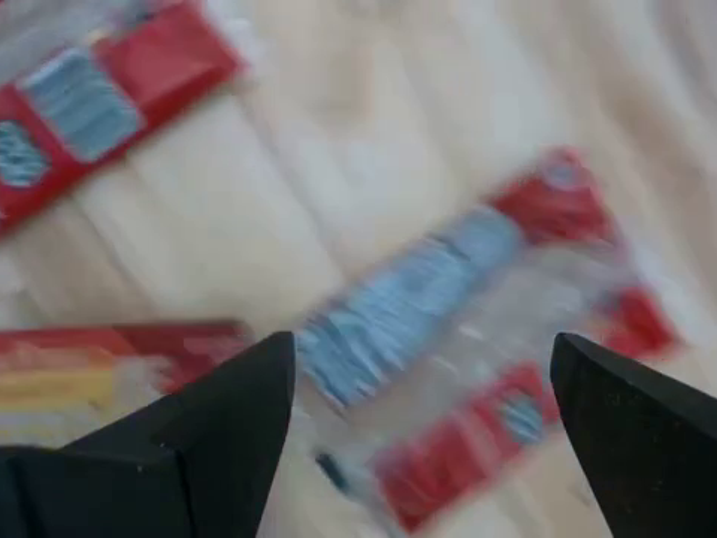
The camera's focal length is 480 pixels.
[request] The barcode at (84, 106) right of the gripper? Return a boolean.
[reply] false
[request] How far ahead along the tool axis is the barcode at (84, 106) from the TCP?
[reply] The gripper's remaining advance to be level with the barcode at (84, 106) is 4.2 in.
